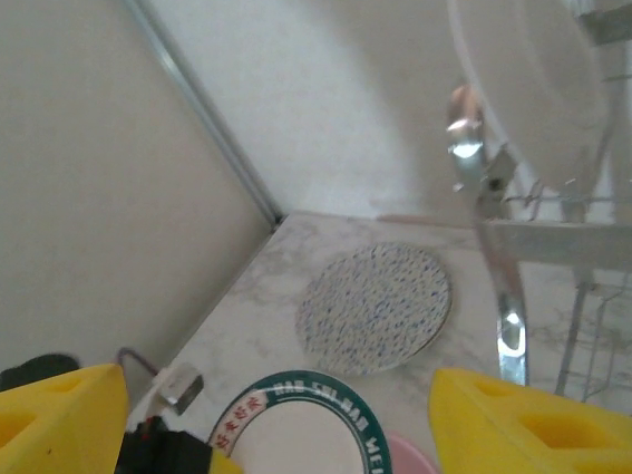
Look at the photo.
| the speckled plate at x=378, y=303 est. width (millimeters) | 249 |
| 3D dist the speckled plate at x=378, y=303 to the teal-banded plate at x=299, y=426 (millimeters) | 315 |
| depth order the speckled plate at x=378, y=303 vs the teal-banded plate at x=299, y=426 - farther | speckled plate |
